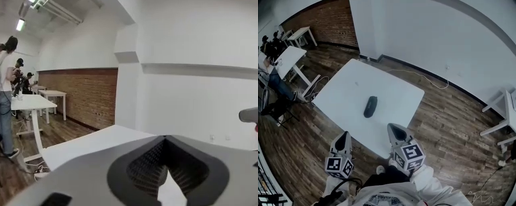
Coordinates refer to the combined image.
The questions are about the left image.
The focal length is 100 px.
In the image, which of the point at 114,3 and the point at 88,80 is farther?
the point at 88,80

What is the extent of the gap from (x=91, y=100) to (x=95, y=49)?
106.4 centimetres

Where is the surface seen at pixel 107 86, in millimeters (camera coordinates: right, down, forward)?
(-428, -304, 1992)

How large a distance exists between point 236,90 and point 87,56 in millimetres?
2858

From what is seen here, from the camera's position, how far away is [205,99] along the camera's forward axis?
1.193 meters

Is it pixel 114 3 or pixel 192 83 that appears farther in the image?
pixel 192 83

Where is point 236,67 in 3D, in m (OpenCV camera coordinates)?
(1.435, -0.448, 0.820)

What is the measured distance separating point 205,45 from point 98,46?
196.4cm

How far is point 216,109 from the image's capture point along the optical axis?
1.127 meters

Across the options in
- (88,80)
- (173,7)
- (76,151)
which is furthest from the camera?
(88,80)

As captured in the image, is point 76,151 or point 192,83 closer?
point 76,151

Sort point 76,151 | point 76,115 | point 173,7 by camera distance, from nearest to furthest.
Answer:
point 76,151 → point 173,7 → point 76,115

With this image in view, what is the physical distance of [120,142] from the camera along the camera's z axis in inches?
23.43

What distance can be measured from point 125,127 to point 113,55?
1.440m

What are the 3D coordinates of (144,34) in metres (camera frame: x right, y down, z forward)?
(0.205, -1.100, 1.401)

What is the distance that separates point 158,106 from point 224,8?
2.003m

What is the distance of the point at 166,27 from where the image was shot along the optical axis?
1215mm

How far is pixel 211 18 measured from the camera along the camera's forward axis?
852 mm

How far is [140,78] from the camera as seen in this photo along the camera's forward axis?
1.542 meters

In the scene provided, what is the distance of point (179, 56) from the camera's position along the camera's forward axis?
46.94 inches

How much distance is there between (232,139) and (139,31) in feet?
7.401

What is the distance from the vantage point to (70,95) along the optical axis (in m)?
2.580

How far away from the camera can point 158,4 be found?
1.220 meters
